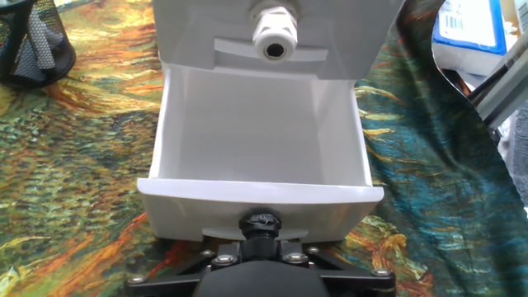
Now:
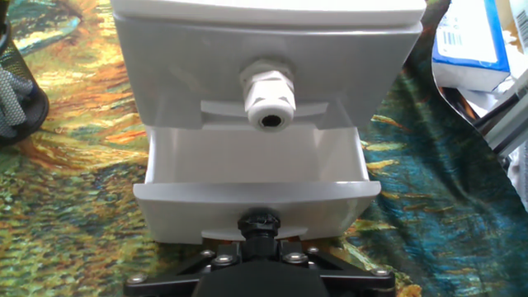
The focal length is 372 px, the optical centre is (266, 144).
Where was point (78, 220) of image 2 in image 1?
[97, 154]
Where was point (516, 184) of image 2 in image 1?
[505, 157]
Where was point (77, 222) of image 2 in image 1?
[96, 155]
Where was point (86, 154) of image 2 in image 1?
[106, 101]
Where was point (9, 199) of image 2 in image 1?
[36, 132]
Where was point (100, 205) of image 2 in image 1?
[117, 144]
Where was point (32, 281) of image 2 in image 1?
[52, 201]
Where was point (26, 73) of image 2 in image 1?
[60, 26]
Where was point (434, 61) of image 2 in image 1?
[435, 41]
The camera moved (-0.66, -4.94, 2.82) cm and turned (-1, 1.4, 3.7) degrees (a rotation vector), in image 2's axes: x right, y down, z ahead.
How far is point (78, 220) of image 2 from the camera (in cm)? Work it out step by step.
Match in image 1: (97, 154)
Lens distortion: small
Without the rotation = (97, 154) rotated by (1, -1.4, -3.7) degrees = (87, 159)
Shift in y = 159 - 220 = -61 px
Pixels from centre = 159 - 144 = 15 px
Depth = (focal length × move down - pixels from centre × move ahead) / shift = (372 × (-4.94) - 15 × 2.82) / (-61) = (-1837.68 - 42.3) / (-61) = -1879.98 / (-61) = 30.8 cm
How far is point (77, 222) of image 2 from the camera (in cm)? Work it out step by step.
Match in image 1: (96, 155)
Lens distortion: small
Without the rotation = (96, 155) rotated by (1, -1.4, -3.7) degrees = (86, 160)
Shift in y = 160 - 222 = -62 px
Pixels from centre = 160 - 144 = 16 px
Depth = (focal length × move down - pixels from centre × move ahead) / shift = (372 × (-4.94) - 16 × 2.82) / (-62) = (-1837.68 - 45.12) / (-62) = -1882.8 / (-62) = 30.4 cm
